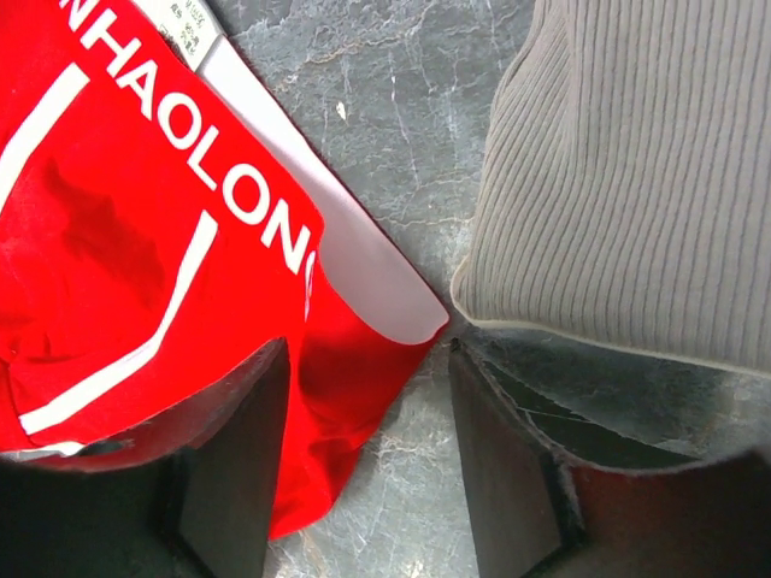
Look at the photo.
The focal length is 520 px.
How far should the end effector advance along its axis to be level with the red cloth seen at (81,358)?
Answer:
0.040 m.
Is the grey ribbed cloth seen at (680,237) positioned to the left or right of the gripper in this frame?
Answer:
Right.
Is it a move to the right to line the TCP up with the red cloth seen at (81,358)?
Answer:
No.
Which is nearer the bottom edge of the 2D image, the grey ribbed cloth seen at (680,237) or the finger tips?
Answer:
The finger tips.
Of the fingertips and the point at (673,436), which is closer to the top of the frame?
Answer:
The fingertips.
